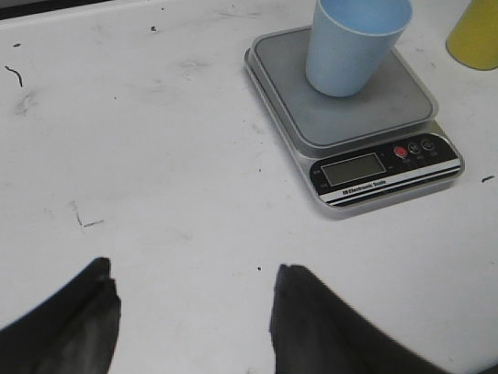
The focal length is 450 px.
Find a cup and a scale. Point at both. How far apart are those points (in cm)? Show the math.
Cup: pixel (339, 69), depth ≈ 38.2 cm
Scale: pixel (370, 150), depth ≈ 40.8 cm
Difference across the image ≈ 7.5 cm
Depth difference = 40.8 − 38.2 = 2.6 cm
Straight-line distance = √(difference across the image² + depth difference²) = √(7.5² + 2.6²) = 7.9 cm
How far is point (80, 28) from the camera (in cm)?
50.5
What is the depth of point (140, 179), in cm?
40.6
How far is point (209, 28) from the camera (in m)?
0.52
